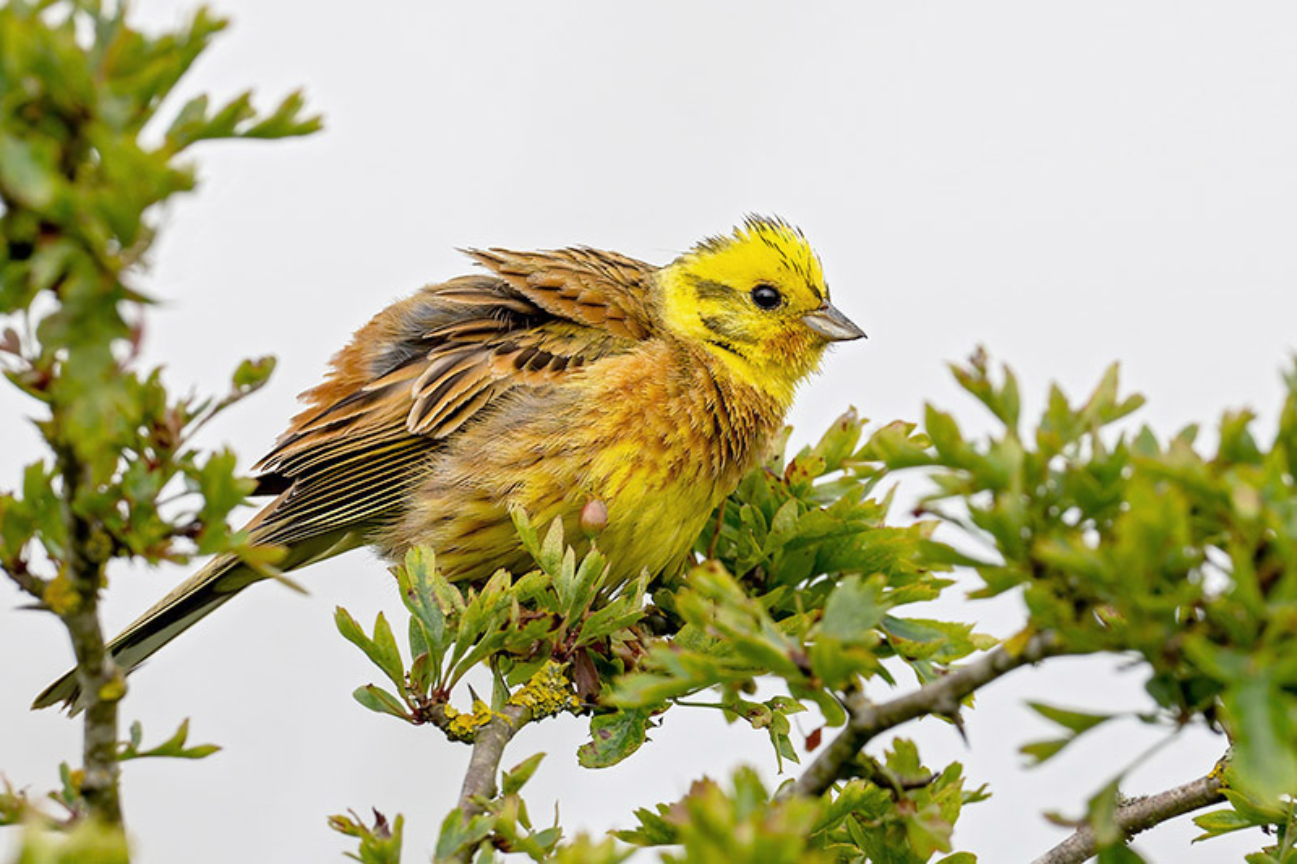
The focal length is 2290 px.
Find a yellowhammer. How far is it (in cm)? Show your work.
Pixel: (535, 412)
Edge pixels: (36, 704), (827, 295)
Span in pixels = sqrt((827 - 36)^2 + (704 - 295)^2) = 890 px
Physical span ≈ 14.3 cm
Depth = focal length * physical span / span in pixels = 2290 * 14.3 / 890 = 36.8 cm
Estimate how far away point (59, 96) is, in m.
0.217
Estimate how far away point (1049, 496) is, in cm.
22.3
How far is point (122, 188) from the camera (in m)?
0.217
